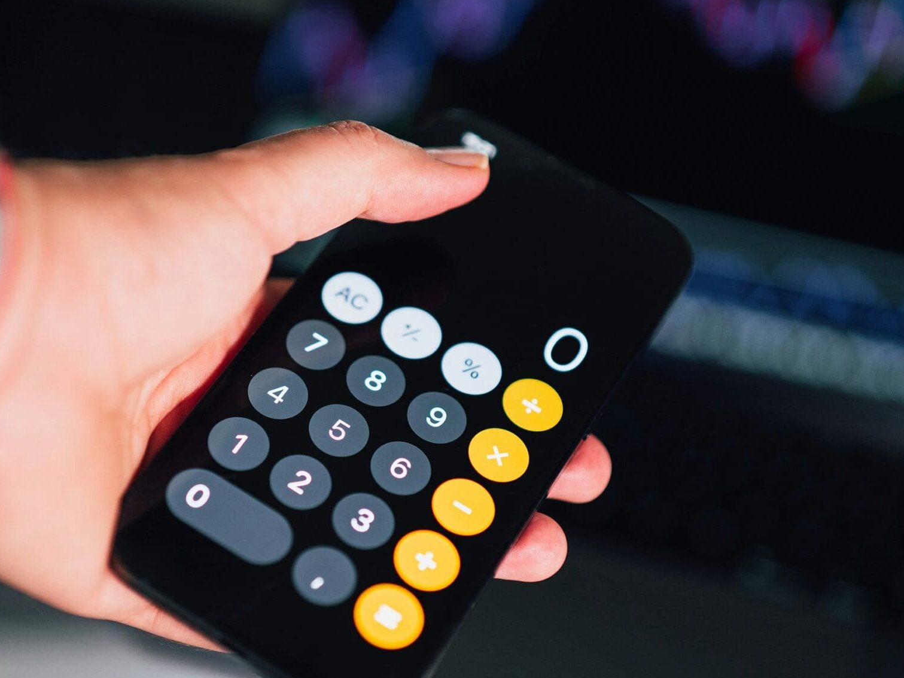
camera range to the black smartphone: 10.7 inches.
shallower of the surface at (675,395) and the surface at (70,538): The surface at (70,538).
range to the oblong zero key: 10.0 inches.
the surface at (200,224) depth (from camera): 9.7 inches.
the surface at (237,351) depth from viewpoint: 11.0 inches.
